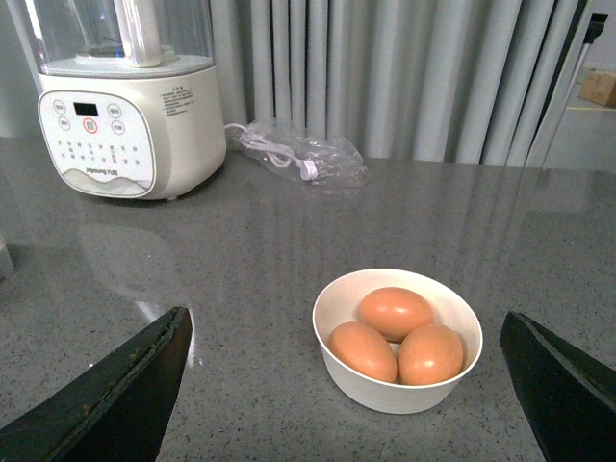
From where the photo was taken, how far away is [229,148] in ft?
2.32

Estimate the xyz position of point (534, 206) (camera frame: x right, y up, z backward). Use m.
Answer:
(0.318, 0.041, -0.536)

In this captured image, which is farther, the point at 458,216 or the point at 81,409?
the point at 458,216

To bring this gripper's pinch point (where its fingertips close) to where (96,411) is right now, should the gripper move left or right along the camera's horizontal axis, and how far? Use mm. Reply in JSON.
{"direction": "left", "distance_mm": 44}

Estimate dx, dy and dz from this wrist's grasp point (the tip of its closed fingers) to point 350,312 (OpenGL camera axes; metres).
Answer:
(0.027, -0.040, -0.213)

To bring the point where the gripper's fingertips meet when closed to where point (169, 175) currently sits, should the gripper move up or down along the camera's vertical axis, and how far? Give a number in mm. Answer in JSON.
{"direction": "up", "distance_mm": 99}

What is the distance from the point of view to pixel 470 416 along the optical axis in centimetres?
25.9

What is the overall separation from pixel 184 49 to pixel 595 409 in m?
0.68

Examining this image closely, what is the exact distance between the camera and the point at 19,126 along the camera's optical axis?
77.7 cm

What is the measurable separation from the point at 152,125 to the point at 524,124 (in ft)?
1.92

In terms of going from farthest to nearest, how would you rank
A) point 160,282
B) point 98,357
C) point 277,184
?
1. point 277,184
2. point 160,282
3. point 98,357

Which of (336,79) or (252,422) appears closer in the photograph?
(252,422)

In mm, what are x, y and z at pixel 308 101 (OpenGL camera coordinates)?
(0, 236, -673)

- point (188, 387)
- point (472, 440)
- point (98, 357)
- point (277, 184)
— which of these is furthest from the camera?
point (277, 184)

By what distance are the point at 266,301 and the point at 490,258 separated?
253 mm

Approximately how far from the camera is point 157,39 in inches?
17.48

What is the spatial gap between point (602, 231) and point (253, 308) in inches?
17.44

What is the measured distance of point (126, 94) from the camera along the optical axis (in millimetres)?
429

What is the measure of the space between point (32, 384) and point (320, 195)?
0.39 m

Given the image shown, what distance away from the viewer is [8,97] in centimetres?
74.7

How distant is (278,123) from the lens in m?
0.68

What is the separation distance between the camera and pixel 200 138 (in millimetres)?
512

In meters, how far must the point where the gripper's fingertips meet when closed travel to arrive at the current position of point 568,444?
0.06

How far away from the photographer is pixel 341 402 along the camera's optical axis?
0.27 metres

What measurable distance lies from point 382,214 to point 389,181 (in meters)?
0.11

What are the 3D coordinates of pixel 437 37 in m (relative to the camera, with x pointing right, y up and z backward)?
(0.207, 0.320, -0.612)

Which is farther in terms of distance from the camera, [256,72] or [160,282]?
[256,72]
